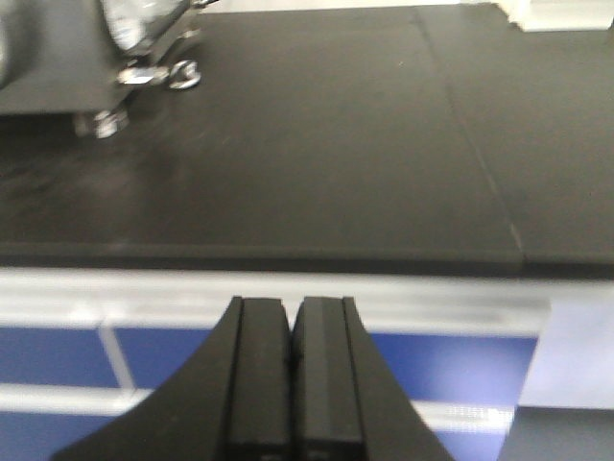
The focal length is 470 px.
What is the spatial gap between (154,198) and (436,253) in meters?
0.249

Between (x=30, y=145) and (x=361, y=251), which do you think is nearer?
(x=361, y=251)

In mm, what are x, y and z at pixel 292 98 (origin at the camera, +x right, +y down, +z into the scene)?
(-5, -138, 589)

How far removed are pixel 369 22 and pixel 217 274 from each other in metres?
0.619

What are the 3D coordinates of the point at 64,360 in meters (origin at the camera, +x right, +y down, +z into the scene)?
(-0.244, 0.160, 0.504)

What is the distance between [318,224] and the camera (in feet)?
1.273

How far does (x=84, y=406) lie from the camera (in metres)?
0.560

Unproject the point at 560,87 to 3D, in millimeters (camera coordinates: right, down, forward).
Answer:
(321, -148, 580)

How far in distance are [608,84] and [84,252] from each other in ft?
1.998

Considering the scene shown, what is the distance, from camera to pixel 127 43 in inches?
21.01

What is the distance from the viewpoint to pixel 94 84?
1.521ft

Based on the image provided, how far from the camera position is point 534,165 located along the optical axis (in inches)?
17.41

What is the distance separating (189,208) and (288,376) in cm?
34.0

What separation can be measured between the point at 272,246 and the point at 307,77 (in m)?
0.346

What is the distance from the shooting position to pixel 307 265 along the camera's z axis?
366mm

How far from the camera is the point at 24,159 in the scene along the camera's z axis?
19.28 inches

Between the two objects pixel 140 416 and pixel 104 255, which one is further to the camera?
pixel 104 255

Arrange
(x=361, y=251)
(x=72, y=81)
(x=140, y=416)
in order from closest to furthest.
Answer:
(x=140, y=416) → (x=361, y=251) → (x=72, y=81)

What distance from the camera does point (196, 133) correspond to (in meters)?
0.527

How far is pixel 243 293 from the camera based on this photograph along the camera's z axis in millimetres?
397

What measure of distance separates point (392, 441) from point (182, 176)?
41.2 centimetres

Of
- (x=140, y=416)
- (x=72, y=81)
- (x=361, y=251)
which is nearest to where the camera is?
(x=140, y=416)

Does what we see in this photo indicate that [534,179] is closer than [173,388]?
No
